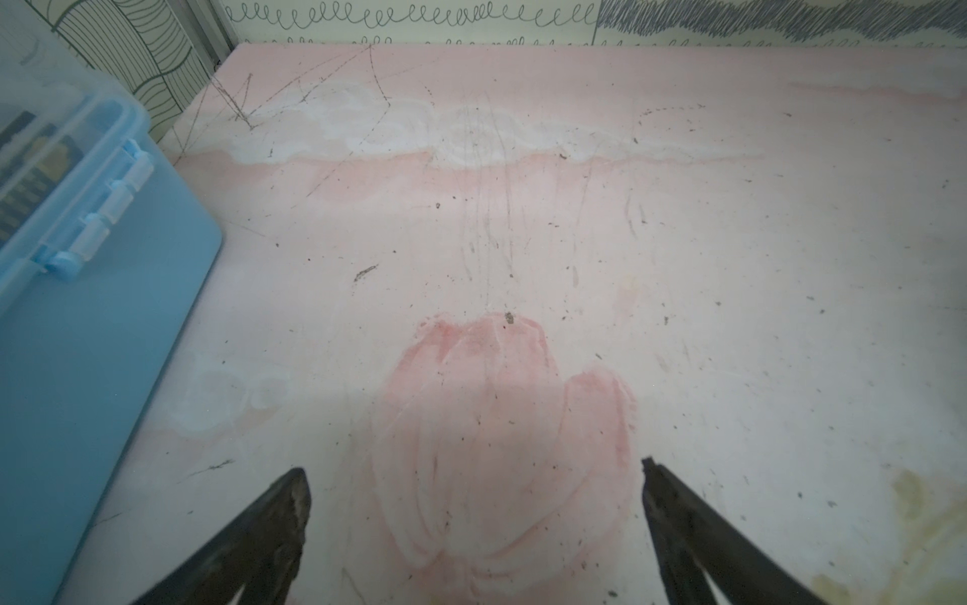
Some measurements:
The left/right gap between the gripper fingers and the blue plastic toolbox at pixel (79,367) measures fourteen centimetres left.
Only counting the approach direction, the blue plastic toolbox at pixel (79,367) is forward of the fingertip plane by three centimetres.
